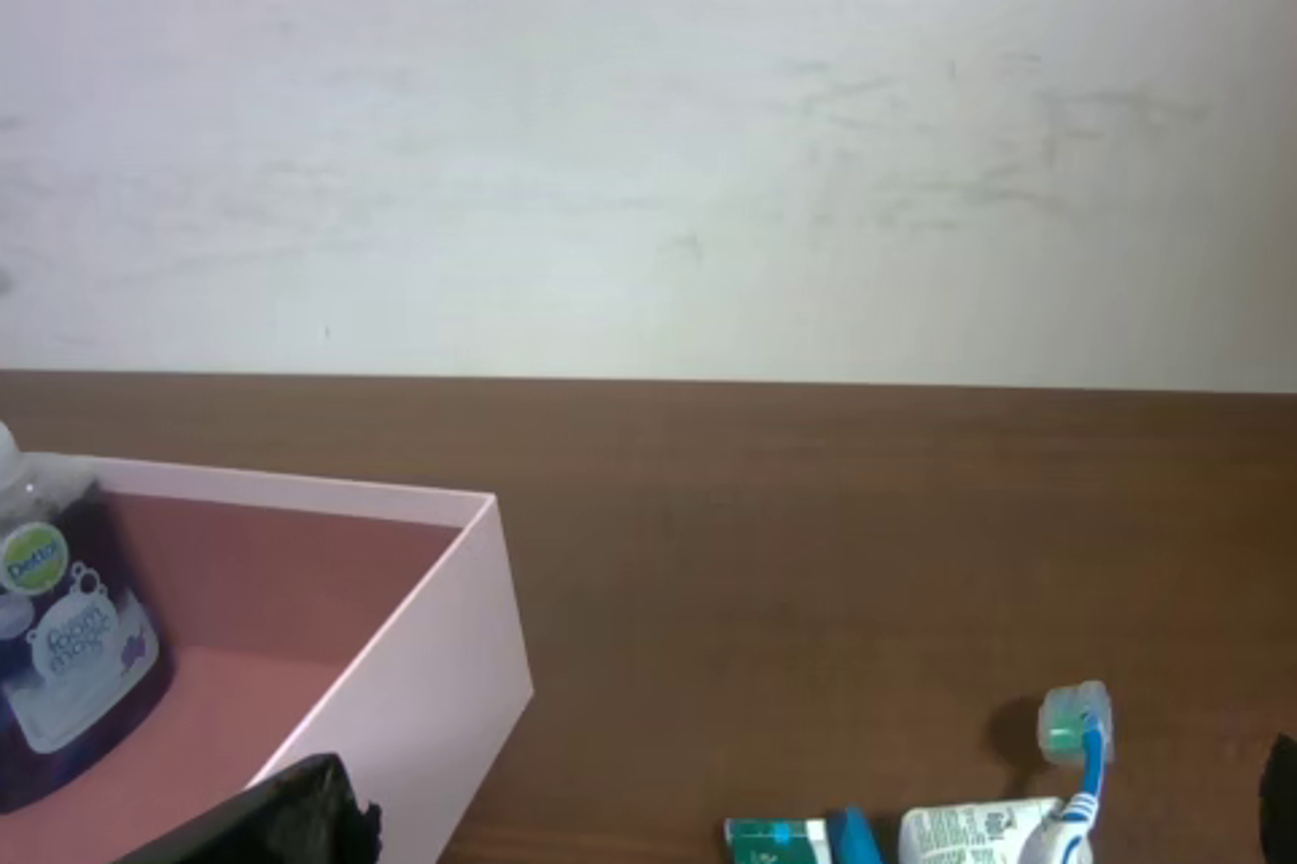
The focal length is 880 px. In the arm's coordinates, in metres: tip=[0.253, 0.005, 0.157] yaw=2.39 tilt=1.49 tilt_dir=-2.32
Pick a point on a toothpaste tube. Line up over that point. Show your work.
Toothpaste tube: at (779, 849)
Going straight down, the gripper lands: below the picture
Offset right in the picture ≈ 0.002 m
Offset up in the picture ≈ 0.118 m
Picture right, in the arm's axes = (cos(yaw), sin(yaw)) = (cos(2.39), sin(2.39)) = (-0.731, 0.683)
Picture up, in the arm's axes = (-sin(yaw), cos(yaw)) = (-0.683, -0.731)
Move = offset right * picture right + offset up * picture up = 0.002 * (-0.731, 0.683) + 0.118 * (-0.683, -0.731) = (-0.082, -0.085) m
Target = tip + move = (0.253, 0.005) + (-0.082, -0.085) = (0.171, -0.080) m
Length of the move = sqrt((-0.082)^2 + (-0.085)^2) = 0.118 m
Lined up before the move (within 0.02 m)? 0.118 >= 0.02, so no
